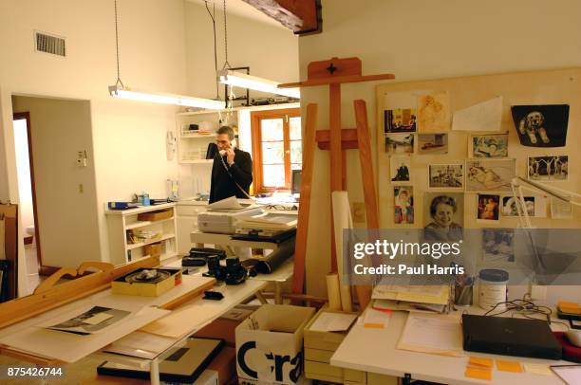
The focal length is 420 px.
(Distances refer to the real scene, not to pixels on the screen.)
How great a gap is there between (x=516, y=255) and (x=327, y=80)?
1308mm

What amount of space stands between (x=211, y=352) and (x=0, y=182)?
3.23m

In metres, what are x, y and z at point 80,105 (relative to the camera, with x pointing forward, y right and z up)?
(4.86, -2.42, 1.00)

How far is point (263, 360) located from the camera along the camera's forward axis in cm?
195

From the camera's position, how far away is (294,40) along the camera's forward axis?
558cm

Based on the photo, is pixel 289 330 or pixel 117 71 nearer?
pixel 289 330

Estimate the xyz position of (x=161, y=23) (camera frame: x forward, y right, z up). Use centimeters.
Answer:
(586, -178, 235)

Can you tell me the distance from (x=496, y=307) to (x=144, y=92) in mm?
3479

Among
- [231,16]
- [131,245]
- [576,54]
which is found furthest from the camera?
[231,16]

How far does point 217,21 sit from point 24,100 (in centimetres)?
273

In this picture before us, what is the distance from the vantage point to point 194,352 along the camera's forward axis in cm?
207

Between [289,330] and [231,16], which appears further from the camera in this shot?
[231,16]

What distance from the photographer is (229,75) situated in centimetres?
324

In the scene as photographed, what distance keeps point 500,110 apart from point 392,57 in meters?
0.61

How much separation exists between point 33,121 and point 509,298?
5.55m

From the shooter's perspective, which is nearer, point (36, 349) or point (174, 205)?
point (36, 349)

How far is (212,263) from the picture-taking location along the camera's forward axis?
7.74ft

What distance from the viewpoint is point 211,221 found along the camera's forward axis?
2865 mm

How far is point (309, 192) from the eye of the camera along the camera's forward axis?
7.81ft

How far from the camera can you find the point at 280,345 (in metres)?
1.93

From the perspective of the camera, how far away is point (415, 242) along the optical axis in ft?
7.49

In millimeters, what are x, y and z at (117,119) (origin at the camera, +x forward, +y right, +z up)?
(5184, -2126, 903)

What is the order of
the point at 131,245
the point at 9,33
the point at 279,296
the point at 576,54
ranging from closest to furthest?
the point at 576,54
the point at 279,296
the point at 9,33
the point at 131,245
